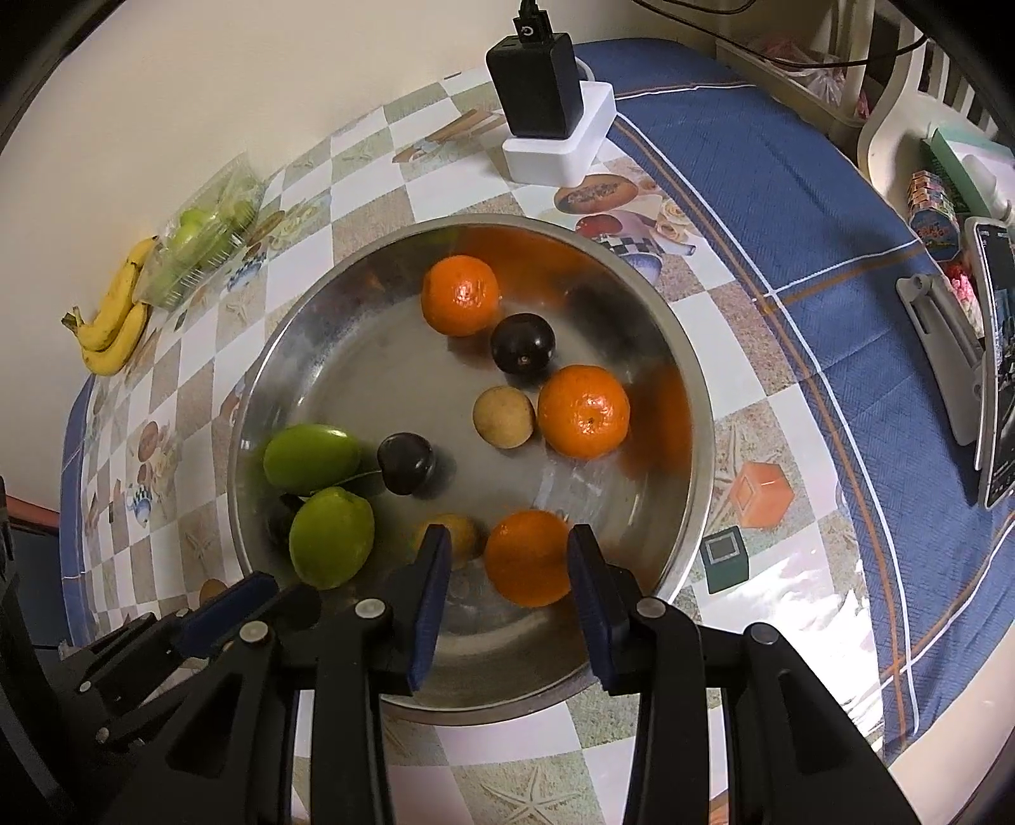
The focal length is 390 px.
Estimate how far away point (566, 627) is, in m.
0.140
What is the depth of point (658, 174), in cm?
19.2
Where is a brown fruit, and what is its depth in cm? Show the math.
Pixel: (502, 414)
Opposite edges: (504, 386), (504, 448)
Size in the image = 448 - 386 = 62 px
Actual size ≈ 2.5 cm
Depth = focal length · actual size / size in the image = 390 · 2.5 / 62 = 15.7 cm
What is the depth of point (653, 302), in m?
0.138
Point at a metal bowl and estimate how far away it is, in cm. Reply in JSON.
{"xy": [354, 359], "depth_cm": 20.5}
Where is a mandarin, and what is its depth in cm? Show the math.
Pixel: (460, 299)
Opposite edges: (420, 296), (500, 296)
Size in the image = 500 - 420 = 80 px
Actual size ≈ 3.6 cm
Depth = focal length · actual size / size in the image = 390 · 3.6 / 80 = 17.6 cm
